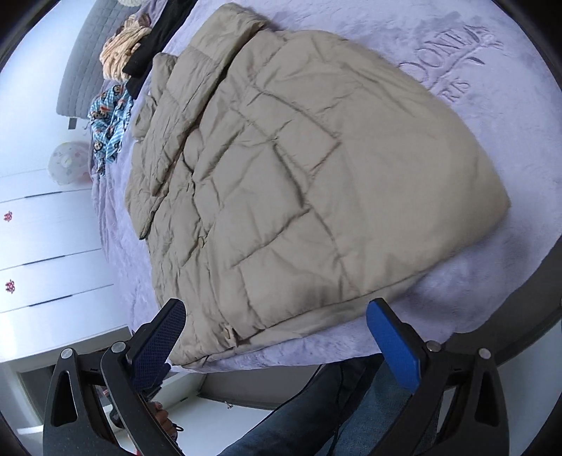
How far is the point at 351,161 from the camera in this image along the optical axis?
0.135 meters

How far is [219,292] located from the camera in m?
0.229

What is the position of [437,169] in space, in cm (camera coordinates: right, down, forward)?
(9.7, -4.2, 9.7)

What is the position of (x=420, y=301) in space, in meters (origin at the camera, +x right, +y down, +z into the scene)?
(0.105, 0.045, 0.125)

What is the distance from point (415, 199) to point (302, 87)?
13.5 centimetres

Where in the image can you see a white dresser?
(42, 245)

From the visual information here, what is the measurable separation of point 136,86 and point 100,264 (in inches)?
67.33

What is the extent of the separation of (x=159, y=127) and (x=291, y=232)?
34.4 cm

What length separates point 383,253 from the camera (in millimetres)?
123

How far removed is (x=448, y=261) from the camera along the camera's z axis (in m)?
0.108

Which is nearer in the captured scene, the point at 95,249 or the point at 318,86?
the point at 318,86

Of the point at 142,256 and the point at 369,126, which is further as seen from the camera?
the point at 142,256

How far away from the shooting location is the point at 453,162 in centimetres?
8.9

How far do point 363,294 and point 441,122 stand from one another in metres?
0.129

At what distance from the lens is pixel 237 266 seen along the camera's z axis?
21.5 centimetres

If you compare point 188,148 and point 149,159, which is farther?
point 149,159

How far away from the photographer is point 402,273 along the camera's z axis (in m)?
0.116

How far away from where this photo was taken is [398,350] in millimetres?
70
